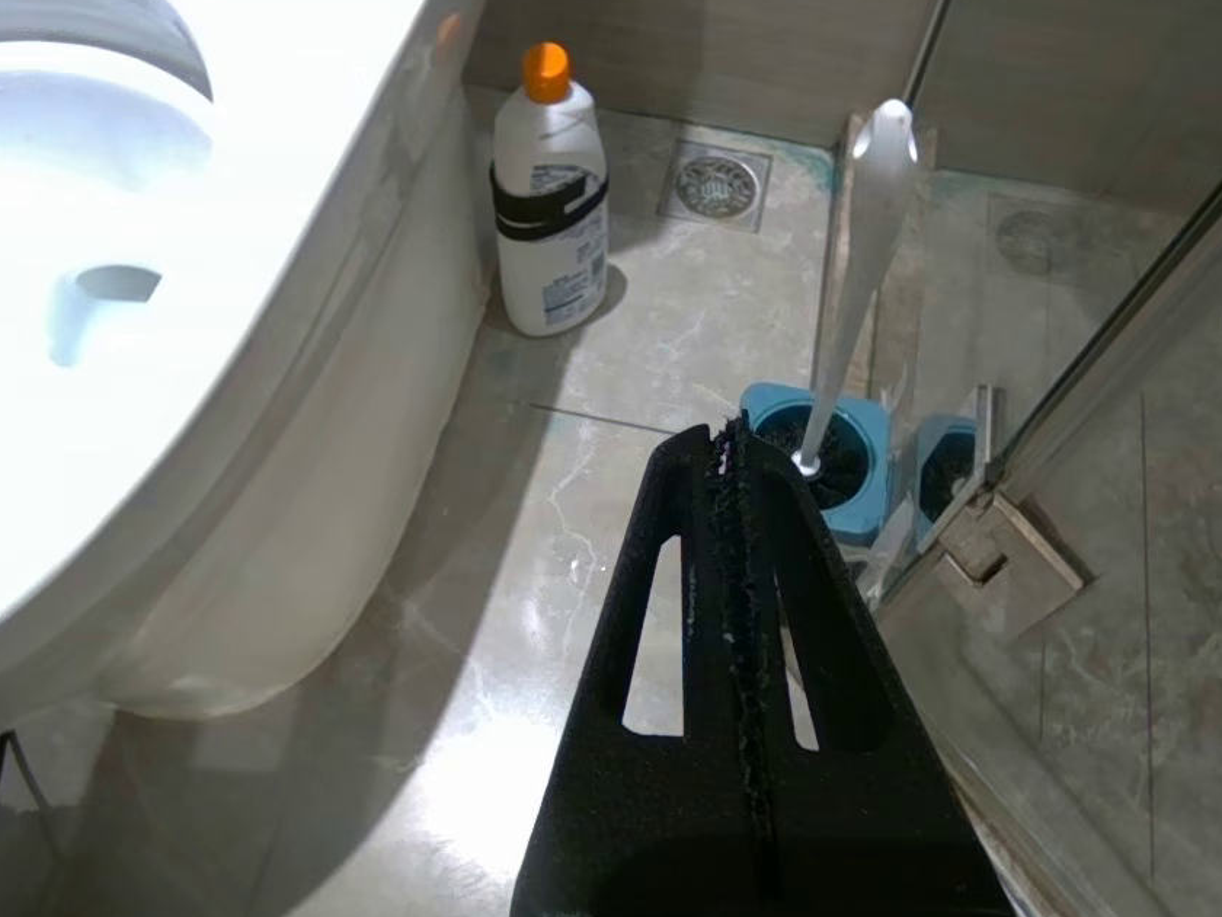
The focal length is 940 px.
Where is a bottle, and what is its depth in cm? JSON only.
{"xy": [546, 200], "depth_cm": 66.0}
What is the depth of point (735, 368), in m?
0.81
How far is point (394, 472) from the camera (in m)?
0.70
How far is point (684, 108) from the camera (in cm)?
90.1
